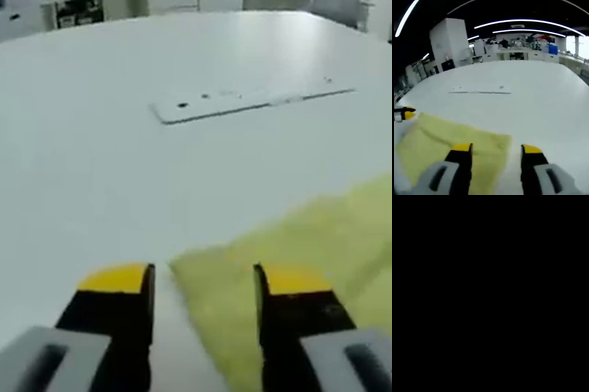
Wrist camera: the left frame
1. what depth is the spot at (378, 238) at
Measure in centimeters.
17.8 centimeters
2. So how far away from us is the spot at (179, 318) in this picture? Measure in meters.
0.150 meters
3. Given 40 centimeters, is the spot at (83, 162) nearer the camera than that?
Yep
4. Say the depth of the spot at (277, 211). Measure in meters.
0.207 meters
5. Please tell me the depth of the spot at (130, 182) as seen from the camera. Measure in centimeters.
22.8 centimeters
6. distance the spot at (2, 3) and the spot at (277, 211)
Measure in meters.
2.299 meters
